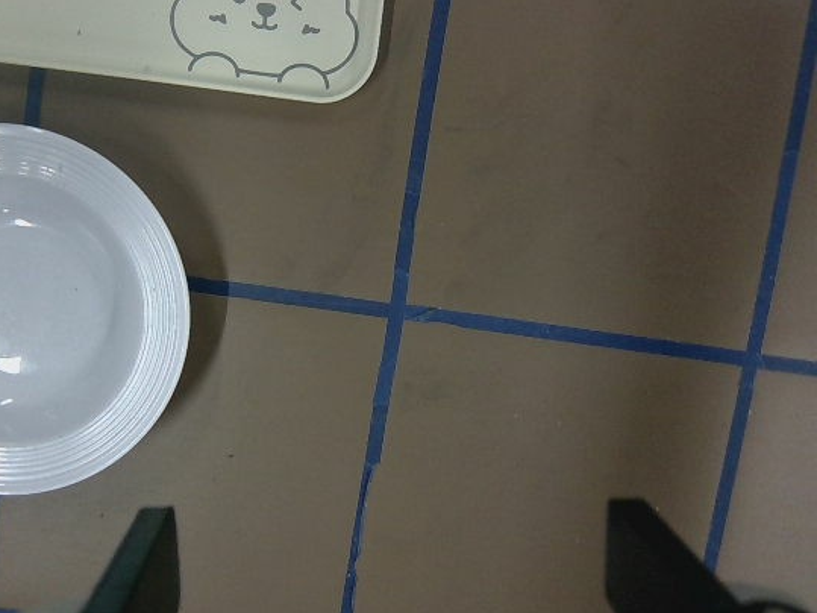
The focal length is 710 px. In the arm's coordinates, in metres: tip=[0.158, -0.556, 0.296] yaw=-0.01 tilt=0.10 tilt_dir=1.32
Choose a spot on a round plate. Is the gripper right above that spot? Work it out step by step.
Round plate: at (6, 307)
Spot straight below the gripper: (345, 345)
Gap right in the image ≈ -0.214 m
Gap up in the image ≈ 0.031 m
Image right, in the arm's axes = (cos(yaw), sin(yaw)) = (cos(-0.01), sin(-0.01)) = (1.000, -0.010)
Image up, in the arm's axes = (-sin(yaw), cos(yaw)) = (0.010, 1.000)
Move = gap right * image right + gap up * image up = -0.214 * (1.000, -0.010) + 0.031 * (0.010, 1.000) = (-0.214, 0.033) m
New position = tip + move = (0.158, -0.556) + (-0.214, 0.033) = (-0.056, -0.523) m
Length of the move = sqrt((-0.214)^2 + 0.033^2) = 0.217 m
Lined up (within 0.02 m)? 0.217 >= 0.02, so no
